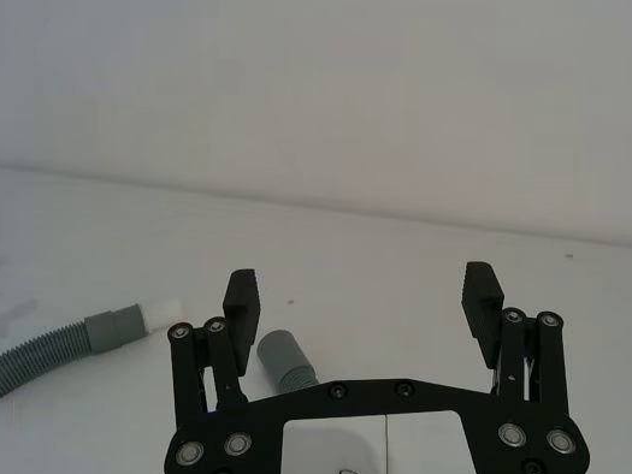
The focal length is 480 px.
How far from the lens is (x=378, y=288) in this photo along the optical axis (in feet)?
1.257

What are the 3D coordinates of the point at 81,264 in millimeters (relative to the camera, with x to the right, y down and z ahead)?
(-196, 22, 406)

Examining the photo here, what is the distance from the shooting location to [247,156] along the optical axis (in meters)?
0.496

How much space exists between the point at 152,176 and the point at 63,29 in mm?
164

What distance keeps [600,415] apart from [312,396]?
257mm

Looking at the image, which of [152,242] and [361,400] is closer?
[361,400]

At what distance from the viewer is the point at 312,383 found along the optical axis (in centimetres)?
27.4

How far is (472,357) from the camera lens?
0.324m

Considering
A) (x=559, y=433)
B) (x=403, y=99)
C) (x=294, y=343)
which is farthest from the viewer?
(x=403, y=99)

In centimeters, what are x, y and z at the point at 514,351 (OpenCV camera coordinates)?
(5.8, 3.4, 13.6)

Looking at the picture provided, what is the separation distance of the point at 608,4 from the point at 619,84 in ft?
0.208

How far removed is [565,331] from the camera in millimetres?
344

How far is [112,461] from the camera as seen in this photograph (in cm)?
26.7

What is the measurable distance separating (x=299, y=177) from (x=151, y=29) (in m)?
0.196

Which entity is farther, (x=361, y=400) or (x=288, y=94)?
(x=288, y=94)

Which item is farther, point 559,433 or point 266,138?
point 266,138

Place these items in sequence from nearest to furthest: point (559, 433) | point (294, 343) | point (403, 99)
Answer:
1. point (559, 433)
2. point (294, 343)
3. point (403, 99)

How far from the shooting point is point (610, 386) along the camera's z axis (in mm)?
303

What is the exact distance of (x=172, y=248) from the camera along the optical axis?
0.424 metres

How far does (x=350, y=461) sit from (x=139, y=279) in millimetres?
325

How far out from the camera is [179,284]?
0.385 m

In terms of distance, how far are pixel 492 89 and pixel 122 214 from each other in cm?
36.2

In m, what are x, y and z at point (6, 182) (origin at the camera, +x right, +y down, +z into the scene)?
(-0.329, -0.059, 0.520)
